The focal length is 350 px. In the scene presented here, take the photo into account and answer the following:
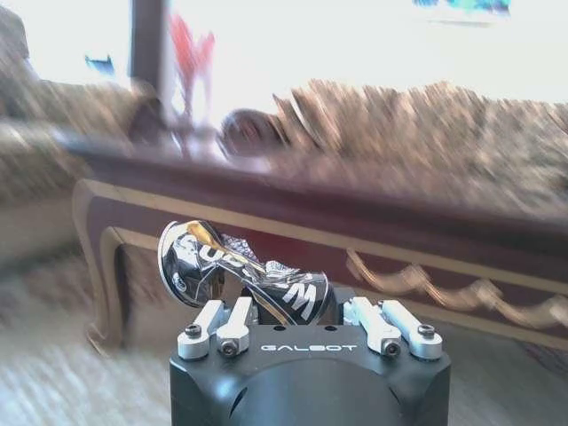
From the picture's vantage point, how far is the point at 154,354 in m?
0.864

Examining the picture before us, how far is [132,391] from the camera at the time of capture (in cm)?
73.9

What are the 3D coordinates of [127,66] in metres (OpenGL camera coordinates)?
(-1.112, 1.100, -2.538)

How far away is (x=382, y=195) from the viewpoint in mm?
549

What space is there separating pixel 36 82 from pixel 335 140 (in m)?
1.457

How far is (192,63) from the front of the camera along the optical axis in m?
2.662

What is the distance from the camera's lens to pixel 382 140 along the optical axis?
2208mm

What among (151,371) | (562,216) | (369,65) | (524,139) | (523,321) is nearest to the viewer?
(562,216)

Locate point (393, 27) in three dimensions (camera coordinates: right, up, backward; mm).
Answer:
(790, 1295, -2363)

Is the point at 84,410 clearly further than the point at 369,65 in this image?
No

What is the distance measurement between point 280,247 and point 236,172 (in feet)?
0.522

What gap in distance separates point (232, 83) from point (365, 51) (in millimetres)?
1041

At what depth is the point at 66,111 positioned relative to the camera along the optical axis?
1437 millimetres

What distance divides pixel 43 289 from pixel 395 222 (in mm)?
1080

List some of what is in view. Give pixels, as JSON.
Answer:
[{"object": "trash", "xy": [240, 271]}]

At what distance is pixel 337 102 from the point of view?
2.254m

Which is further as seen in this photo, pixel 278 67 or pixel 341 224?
pixel 278 67

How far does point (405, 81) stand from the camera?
2407 millimetres
